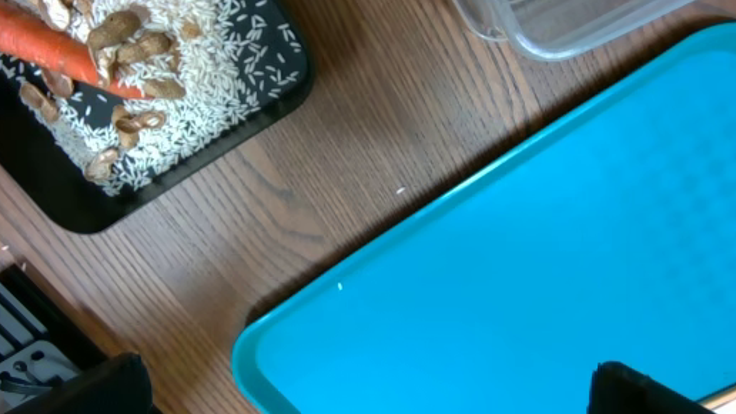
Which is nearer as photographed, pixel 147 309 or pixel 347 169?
pixel 347 169

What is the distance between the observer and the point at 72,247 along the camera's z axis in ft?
1.070

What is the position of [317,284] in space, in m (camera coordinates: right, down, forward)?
(-0.035, 0.054, 0.322)

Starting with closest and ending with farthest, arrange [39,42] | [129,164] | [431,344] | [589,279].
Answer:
[39,42] → [129,164] → [589,279] → [431,344]

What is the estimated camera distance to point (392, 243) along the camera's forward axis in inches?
12.43

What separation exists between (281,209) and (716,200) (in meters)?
0.288

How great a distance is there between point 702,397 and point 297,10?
0.410m

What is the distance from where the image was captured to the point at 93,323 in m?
0.347

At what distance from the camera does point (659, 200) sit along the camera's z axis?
11.86 inches

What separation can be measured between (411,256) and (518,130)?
10.8 centimetres

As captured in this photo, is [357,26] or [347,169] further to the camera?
[347,169]

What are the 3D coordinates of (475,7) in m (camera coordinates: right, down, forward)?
(0.062, -0.114, 0.266)

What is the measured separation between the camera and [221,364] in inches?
14.10

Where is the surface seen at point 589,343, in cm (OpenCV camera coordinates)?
(16.5, 10.2, 34.0)

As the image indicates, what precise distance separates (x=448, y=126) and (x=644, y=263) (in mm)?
169

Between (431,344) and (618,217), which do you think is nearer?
(618,217)

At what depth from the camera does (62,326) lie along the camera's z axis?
0.337 meters

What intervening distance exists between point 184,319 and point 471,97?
0.257 meters

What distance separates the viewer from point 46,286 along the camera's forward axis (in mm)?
337

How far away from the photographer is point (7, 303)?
325 millimetres

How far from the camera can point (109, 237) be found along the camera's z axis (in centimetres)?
32.3

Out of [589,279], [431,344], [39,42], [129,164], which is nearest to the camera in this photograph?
[39,42]

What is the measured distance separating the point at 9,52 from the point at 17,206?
0.109 metres
